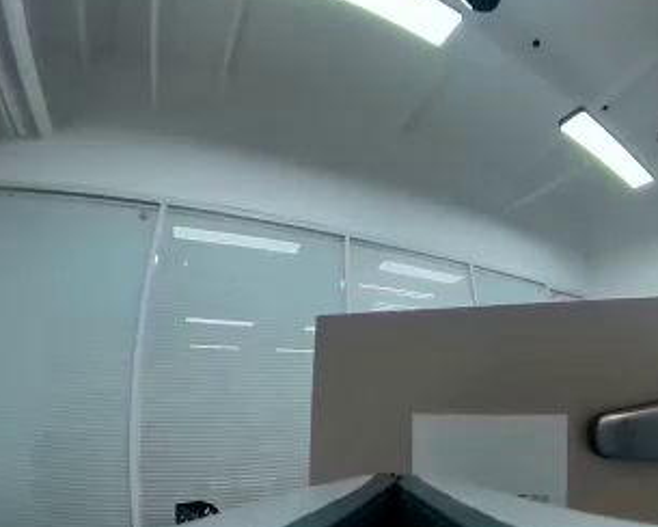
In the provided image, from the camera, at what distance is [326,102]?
107.99 inches

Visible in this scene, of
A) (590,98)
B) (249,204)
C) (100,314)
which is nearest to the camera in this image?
(100,314)

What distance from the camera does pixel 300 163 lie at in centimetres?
238.1

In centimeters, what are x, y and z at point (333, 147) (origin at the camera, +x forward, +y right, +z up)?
(255.8, 1.7, 90.7)

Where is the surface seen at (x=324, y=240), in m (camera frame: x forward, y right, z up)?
(2.188, -0.030, 0.151)

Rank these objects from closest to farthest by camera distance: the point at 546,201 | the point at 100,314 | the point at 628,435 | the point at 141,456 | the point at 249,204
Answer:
1. the point at 628,435
2. the point at 141,456
3. the point at 100,314
4. the point at 249,204
5. the point at 546,201

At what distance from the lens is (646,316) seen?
0.118 m

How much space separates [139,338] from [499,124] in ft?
11.077

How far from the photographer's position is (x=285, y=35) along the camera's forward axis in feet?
7.709

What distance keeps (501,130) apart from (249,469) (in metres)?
3.512

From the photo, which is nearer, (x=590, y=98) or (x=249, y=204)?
(x=249, y=204)

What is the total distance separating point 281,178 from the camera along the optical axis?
226.6 centimetres

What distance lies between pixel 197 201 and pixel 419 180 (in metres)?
1.814

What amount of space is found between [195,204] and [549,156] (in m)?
3.459

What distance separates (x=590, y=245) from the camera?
11.751 ft

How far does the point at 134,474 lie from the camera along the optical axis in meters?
1.286

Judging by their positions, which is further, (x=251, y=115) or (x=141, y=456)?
(x=251, y=115)

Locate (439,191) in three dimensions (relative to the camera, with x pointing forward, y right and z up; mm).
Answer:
(2851, 977, 681)

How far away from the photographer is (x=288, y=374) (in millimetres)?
1751

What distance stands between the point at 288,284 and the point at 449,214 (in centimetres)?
163.5

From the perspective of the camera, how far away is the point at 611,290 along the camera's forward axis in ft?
10.372

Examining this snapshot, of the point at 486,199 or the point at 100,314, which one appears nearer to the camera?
the point at 100,314

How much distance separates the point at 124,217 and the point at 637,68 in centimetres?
406.9
